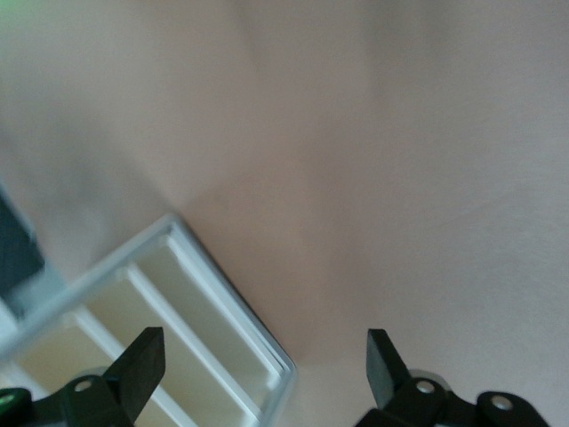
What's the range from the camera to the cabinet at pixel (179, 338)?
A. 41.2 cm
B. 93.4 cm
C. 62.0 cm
A
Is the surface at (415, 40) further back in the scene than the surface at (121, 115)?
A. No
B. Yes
A
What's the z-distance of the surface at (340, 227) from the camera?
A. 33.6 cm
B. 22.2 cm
A
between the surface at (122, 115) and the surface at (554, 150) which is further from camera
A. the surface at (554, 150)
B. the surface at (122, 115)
B
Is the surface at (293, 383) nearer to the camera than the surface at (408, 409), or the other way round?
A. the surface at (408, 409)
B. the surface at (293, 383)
A
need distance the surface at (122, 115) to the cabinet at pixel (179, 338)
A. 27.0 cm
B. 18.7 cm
A
